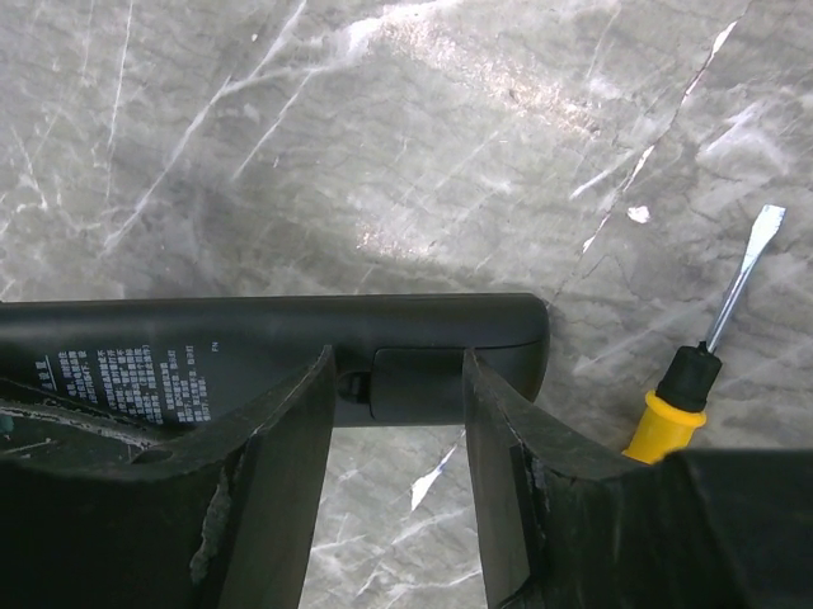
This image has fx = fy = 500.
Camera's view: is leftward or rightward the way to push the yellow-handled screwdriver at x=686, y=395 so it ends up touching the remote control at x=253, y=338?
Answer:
leftward
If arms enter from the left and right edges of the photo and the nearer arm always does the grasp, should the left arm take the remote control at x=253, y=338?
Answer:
yes
